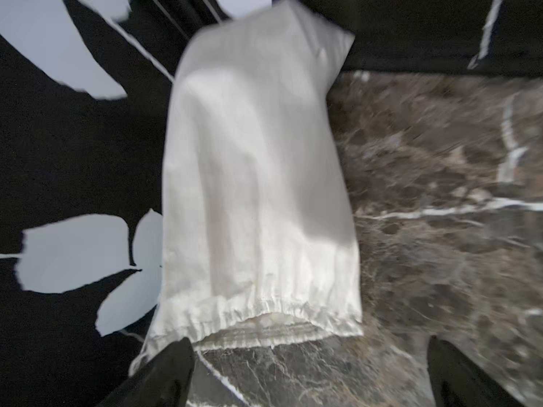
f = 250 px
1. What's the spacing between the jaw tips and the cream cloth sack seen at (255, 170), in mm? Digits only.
139
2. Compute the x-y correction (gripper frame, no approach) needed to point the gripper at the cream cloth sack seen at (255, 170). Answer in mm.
42 to the left, 27 up
